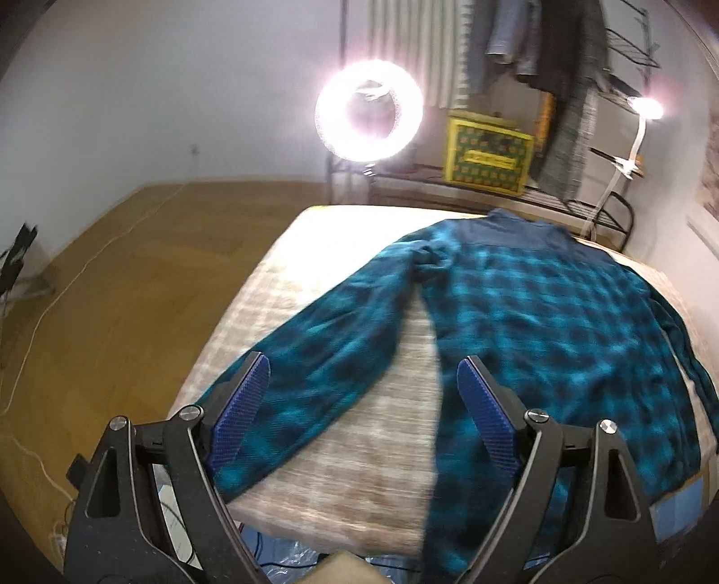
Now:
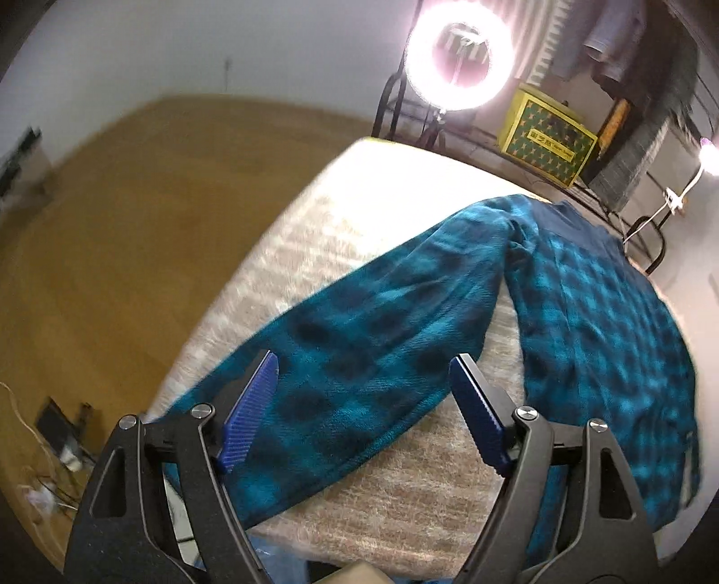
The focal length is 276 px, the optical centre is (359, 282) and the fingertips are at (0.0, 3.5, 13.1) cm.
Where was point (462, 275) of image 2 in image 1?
[371, 303]
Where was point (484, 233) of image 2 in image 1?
[389, 265]
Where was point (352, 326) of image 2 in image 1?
[288, 355]
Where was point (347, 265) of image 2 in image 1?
[288, 315]
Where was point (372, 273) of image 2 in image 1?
[305, 317]
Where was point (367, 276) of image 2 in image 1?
[301, 319]
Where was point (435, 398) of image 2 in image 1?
[352, 397]
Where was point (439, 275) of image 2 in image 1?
[354, 307]
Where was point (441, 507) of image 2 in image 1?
[370, 484]
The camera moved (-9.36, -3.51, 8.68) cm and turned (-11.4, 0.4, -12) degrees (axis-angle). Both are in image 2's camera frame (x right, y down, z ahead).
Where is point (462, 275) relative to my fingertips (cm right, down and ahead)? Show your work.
Match in image 1: (371, 303)
Lens distortion: small
With the camera's turn undone = (371, 303) rotated by (11.4, -0.4, 12) degrees = (370, 250)
Shift in x = 370 - 462 = -92 px
Pixels from centre = 370 - 359 = 11 px
Depth = (focal length * move right - pixels from centre * move ahead) / shift = (276 * (-9.36) - 11 * 8.68) / (-92) = (-2583.36 - 95.48) / (-92) = -2678.84 / (-92) = 29.1 cm
Right of the camera ~ 11.4 cm
Down from the camera ~ -0.8 cm
Offset = (right, down, depth) - fingertips = (11.4, -0.8, 29.1) - (0.0, 3.5, 13.1) = (11.4, -4.3, 16.0) cm
Between the fingers? no
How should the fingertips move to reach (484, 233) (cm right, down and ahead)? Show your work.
Match in image 1: (389, 265)
Lens distortion: too large to triangulate
Depth by eye ~ 30.5 cm
Right of the camera ~ 15.0 cm
Down from the camera ~ -5.9 cm
Offset = (right, down, depth) - fingertips = (15.0, -5.9, 30.5) - (0.0, 3.5, 13.1) = (15.0, -9.4, 17.4) cm
Between the fingers? no
